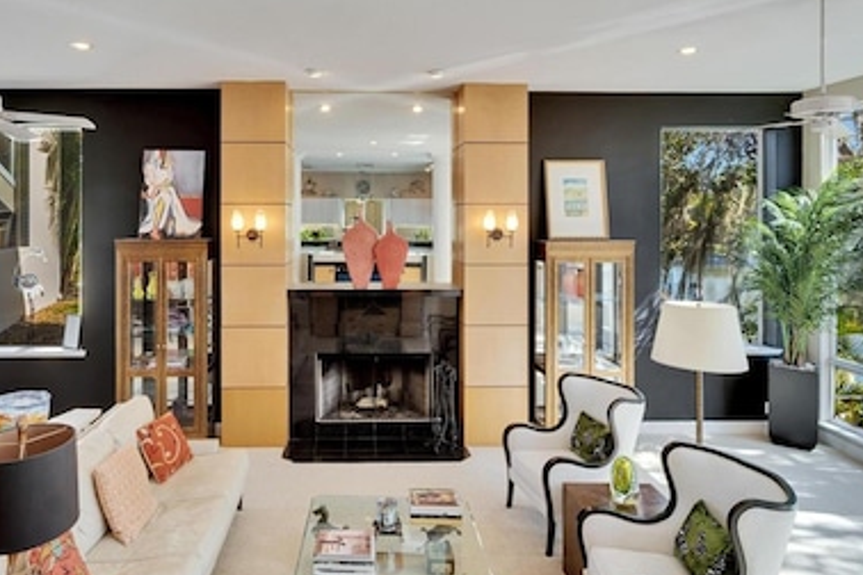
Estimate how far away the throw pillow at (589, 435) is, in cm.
395.7
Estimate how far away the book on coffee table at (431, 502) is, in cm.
341.1
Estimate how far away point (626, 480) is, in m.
3.127
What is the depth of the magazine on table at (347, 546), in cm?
291.6
